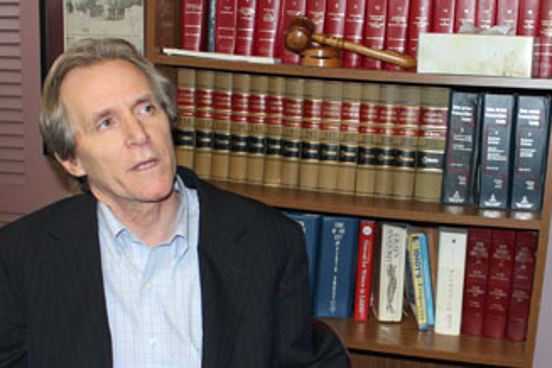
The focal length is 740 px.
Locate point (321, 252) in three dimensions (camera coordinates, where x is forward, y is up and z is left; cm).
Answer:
(199, -18, -12)

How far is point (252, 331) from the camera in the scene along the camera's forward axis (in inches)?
54.4

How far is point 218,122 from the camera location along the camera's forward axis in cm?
206

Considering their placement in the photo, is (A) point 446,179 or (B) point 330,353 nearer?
(B) point 330,353

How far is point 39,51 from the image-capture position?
109 inches

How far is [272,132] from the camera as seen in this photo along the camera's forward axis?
6.65 feet

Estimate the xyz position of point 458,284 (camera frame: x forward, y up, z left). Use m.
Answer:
(1.92, -0.26, -0.48)

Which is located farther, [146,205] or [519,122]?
[519,122]

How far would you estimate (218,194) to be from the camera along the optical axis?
1.52 meters

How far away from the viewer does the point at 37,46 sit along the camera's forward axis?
9.08ft

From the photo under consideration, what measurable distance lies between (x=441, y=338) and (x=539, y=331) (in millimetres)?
470

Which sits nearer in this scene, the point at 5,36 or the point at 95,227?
the point at 95,227

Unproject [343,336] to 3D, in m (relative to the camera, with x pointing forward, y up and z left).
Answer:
(1.90, -0.40, -0.18)

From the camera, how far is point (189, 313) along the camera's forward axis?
138 cm

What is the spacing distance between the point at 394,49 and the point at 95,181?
851 mm

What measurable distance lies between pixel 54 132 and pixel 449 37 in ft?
3.01

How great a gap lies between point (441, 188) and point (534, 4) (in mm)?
505

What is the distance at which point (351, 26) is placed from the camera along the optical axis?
1.92m

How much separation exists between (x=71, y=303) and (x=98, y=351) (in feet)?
0.35

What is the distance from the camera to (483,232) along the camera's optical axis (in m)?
1.88

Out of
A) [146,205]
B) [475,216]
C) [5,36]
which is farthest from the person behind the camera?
[5,36]

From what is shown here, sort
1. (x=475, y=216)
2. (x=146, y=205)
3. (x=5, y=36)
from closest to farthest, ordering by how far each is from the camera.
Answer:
(x=146, y=205) → (x=475, y=216) → (x=5, y=36)

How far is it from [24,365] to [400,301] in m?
0.99
